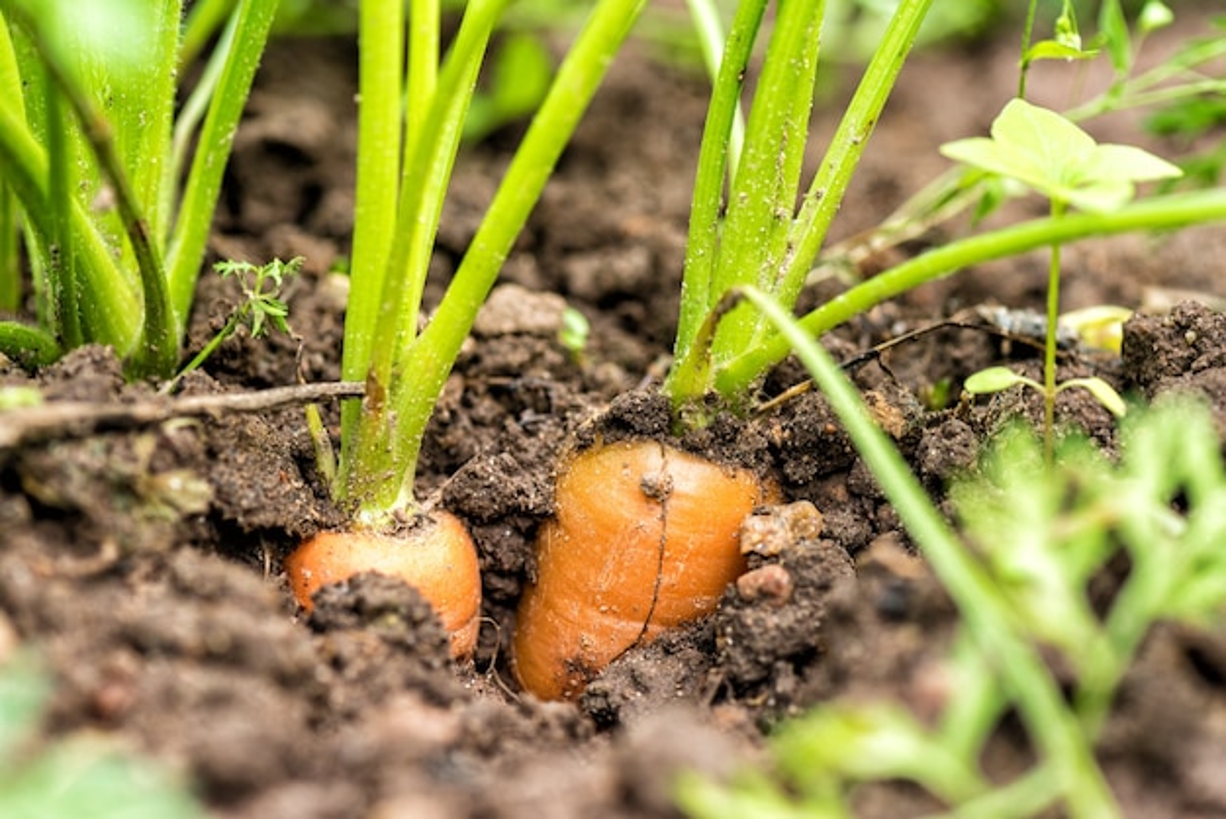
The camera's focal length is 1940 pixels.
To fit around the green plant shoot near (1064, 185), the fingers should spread 4 cm.
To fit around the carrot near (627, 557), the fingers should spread 3 cm.
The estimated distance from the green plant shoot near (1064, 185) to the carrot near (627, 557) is 11 cm.
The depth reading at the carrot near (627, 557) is 35 cm.
